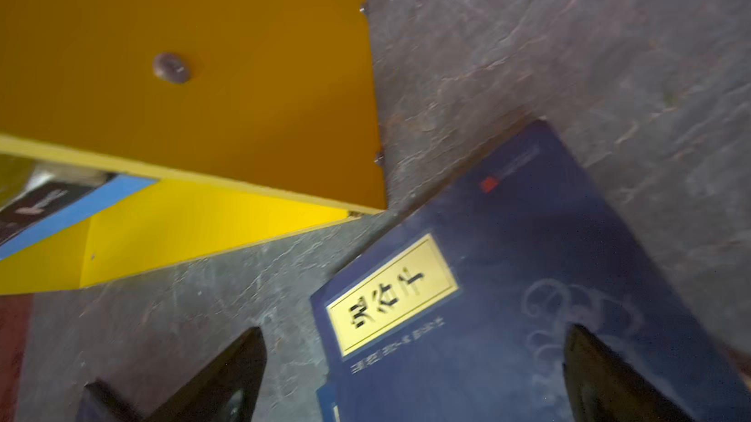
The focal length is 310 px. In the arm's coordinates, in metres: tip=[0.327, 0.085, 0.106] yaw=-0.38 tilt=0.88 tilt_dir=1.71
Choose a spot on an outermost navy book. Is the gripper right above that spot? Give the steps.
Outermost navy book: pixel (447, 317)
Going straight down, the gripper lands at: (476, 315)
Error right in the picture: about -0.016 m
Error up in the picture: about -0.002 m
Picture right, in the arm's axes = (cos(yaw), sin(yaw)) = (cos(-0.38), sin(-0.38)) = (0.929, -0.371)
Picture up, in the arm's axes = (-sin(yaw), cos(yaw)) = (0.371, 0.929)
Move = error right * picture right + error up * picture up = -0.016 * (0.929, -0.371) + (-0.002) * (0.371, 0.929) = (-0.016, 0.004) m
Goal = tip + move = (0.327, 0.085) + (-0.016, 0.004) = (0.311, 0.089) m
Length of the move = sqrt((-0.016)^2 + 0.004^2) = 0.016 m
Lined up (within 0.02 m)? 0.016 < 0.02, so yes
